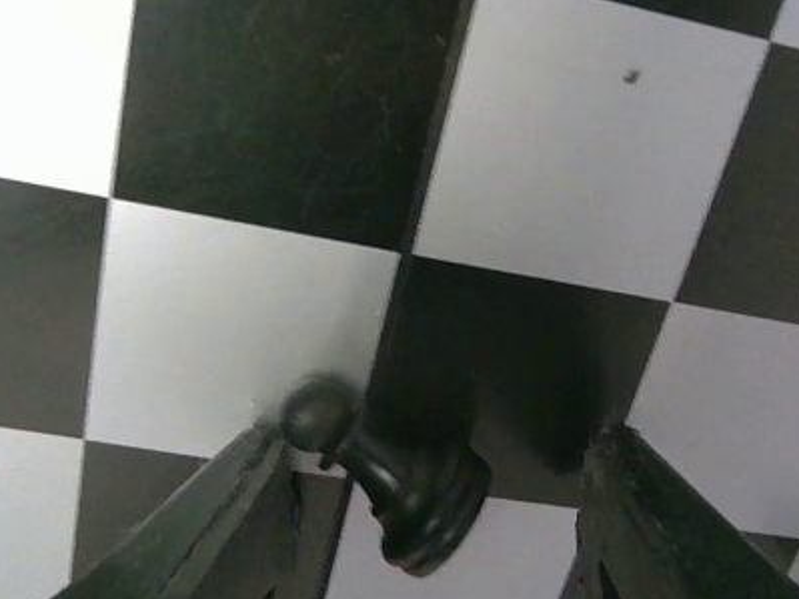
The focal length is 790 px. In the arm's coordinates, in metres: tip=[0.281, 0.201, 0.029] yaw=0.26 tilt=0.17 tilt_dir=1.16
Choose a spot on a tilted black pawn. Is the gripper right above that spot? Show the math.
Tilted black pawn: at (417, 493)
Where the gripper would land: (435, 467)
Error right in the picture: about -0.003 m
Error up in the picture: about 0.000 m
Picture right, in the arm's axes = (cos(yaw), sin(yaw)) = (cos(0.26), sin(0.26)) = (0.966, 0.257)
Picture up, in the arm's axes = (-sin(yaw), cos(yaw)) = (-0.257, 0.966)
Move = error right * picture right + error up * picture up = -0.003 * (0.966, 0.257) + 0.000 * (-0.257, 0.966) = (-0.003, -0.001) m
Goal = tip + move = (0.281, 0.201) + (-0.003, -0.001) = (0.278, 0.200) m
Distance to move = sqrt((-0.003)^2 + (-0.001)^2) = 0.003 m
Lined up (within 0.02 m)? 0.003 < 0.02, so yes
